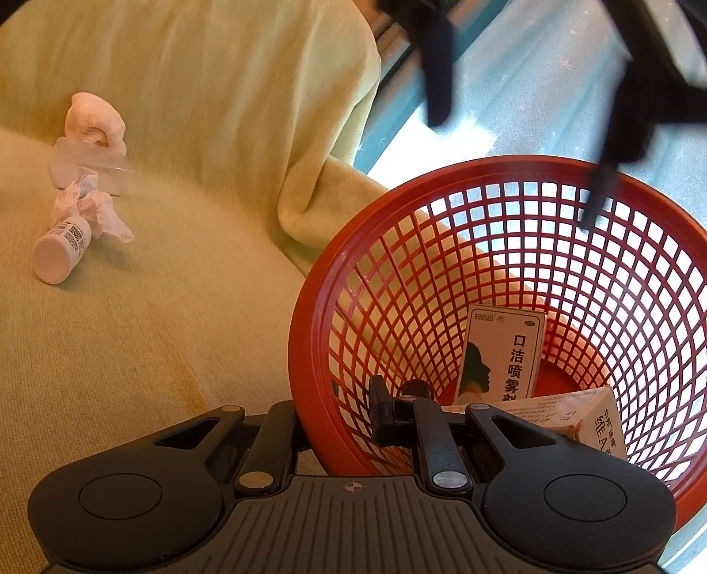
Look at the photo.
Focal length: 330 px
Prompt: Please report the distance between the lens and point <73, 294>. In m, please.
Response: About 0.172 m from the camera.

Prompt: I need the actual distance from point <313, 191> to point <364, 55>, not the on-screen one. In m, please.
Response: Roughly 0.233 m.

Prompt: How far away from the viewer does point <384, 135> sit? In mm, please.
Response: The depth is 549 mm.

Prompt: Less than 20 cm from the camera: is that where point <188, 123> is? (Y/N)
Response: N.

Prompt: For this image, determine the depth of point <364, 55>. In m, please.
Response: 0.399 m.

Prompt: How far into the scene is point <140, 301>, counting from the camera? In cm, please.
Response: I'd say 22.0 cm.

